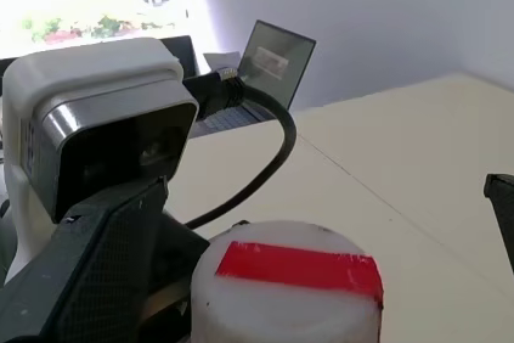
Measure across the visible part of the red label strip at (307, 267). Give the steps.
Real size ≈ 3.3 cm
Edges: (226, 252), (380, 282)
Apparent size = √((380 - 226)² + (282 - 252)²) = 157 px
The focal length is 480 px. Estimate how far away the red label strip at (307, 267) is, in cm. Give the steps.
Depth = focal length × real size / apparent size = 480 × 3.3 / 157 = 10.1 cm
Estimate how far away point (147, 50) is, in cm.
13.0
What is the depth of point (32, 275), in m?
0.064
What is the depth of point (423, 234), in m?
0.444
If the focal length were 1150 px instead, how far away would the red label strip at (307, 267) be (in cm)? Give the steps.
Depth = focal length × real size / apparent size = 1150 × 3.3 / 157 = 24.2 cm
